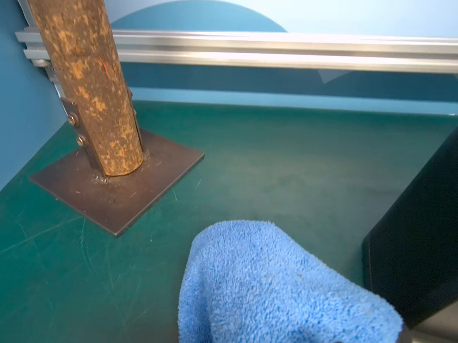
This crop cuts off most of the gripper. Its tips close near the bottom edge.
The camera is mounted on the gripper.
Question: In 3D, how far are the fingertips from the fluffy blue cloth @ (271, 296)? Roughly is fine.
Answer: 28 millimeters.

